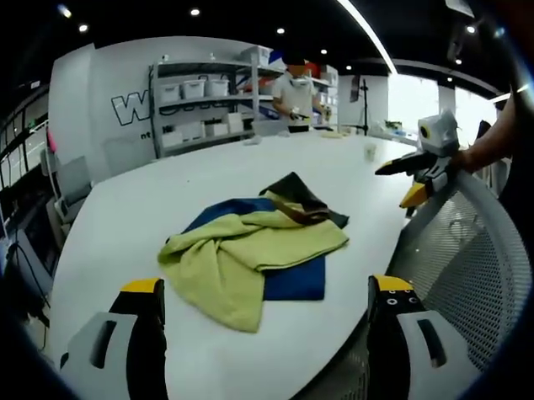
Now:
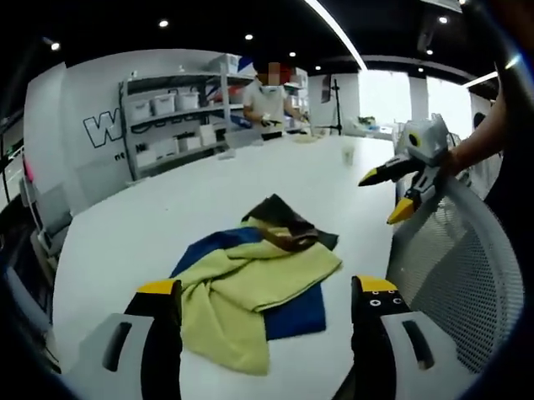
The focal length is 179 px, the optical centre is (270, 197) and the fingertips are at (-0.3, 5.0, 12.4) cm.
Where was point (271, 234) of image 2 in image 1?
[285, 206]
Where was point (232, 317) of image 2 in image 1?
[234, 273]
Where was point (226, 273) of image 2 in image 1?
[236, 235]
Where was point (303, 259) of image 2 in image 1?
[312, 232]
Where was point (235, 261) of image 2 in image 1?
[247, 226]
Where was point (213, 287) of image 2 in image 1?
[222, 246]
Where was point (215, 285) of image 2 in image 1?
[224, 244]
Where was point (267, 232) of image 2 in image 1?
[282, 204]
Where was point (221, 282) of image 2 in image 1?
[230, 242]
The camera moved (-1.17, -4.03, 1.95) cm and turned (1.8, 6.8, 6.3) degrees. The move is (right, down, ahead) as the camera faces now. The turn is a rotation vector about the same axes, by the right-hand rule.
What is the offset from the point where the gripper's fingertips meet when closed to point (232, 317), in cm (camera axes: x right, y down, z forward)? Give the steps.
Match in image 1: (234, 273)
Lens distortion: too large to triangulate
Depth by eye ≈ 19.0 cm
Right of the camera ≈ -5.0 cm
Down from the camera ≈ 15.5 cm
Offset = (right, down, depth) − fingertips = (-5.0, 15.5, 19.0) − (-0.3, 5.0, 12.4) = (-4.7, 10.5, 6.6) cm
Would the fingertips close on that exact spot? no
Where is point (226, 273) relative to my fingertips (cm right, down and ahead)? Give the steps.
Match in image 1: (236, 235)
Lens distortion: too large to triangulate
Depth by eye ≈ 25.9 cm
Right of the camera ≈ -7.0 cm
Down from the camera ≈ 12.0 cm
Offset = (right, down, depth) − fingertips = (-7.0, 12.0, 25.9) − (-0.3, 5.0, 12.4) = (-6.7, 7.0, 13.5) cm
Would the fingertips close on that exact spot? no
